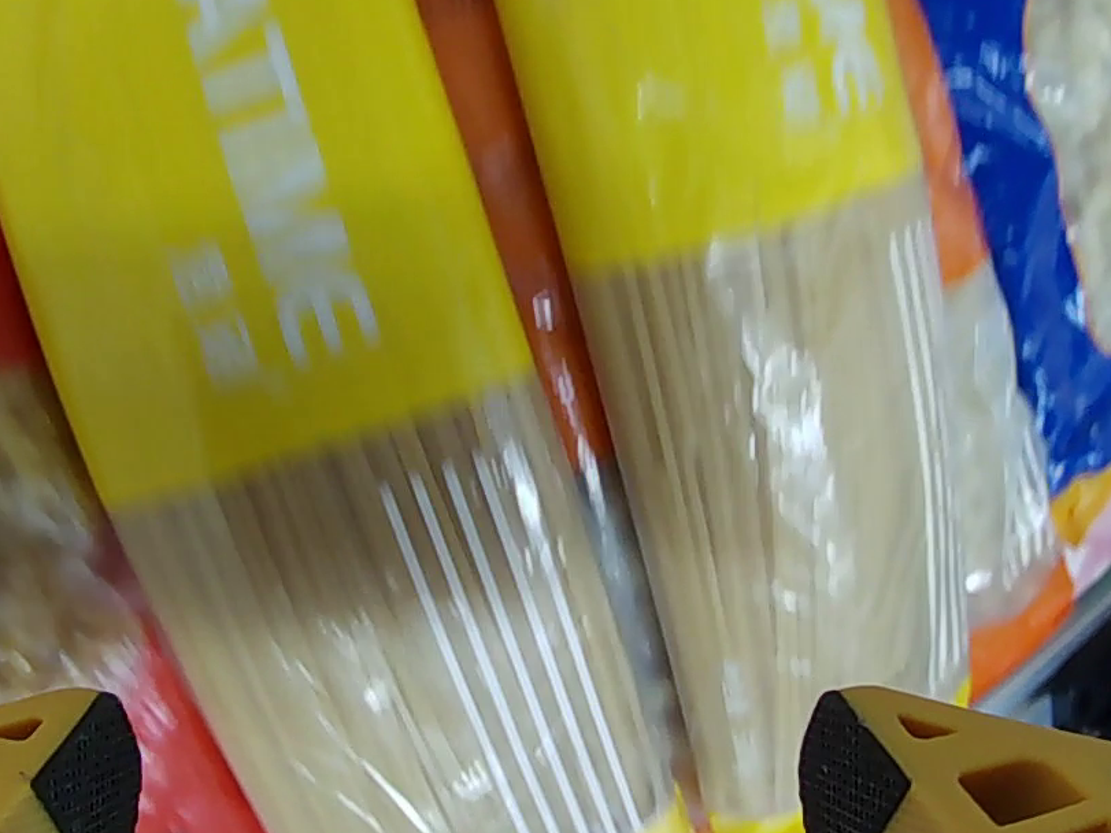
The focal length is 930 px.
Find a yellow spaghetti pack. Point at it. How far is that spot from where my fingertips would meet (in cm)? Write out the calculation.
Where the fingertips would meet: pixel (417, 718), depth: about 9.2 cm
Yellow spaghetti pack: pixel (274, 308), depth: about 15.1 cm
Ahead = object depth - fingertip depth = 15.1 - 9.2 = 5.9 cm
Right of the fingertips: about -2.6 cm
Down from the fingertips: about -4.3 cm
Total distance = sqrt(ahead^2 + right^2 + down^2) = sqrt(5.9^2 + (-2.6)^2 + (-4.3)^2) = 7.7 cm
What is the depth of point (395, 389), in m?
0.155
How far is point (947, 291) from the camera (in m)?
0.197
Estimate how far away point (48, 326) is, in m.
0.149
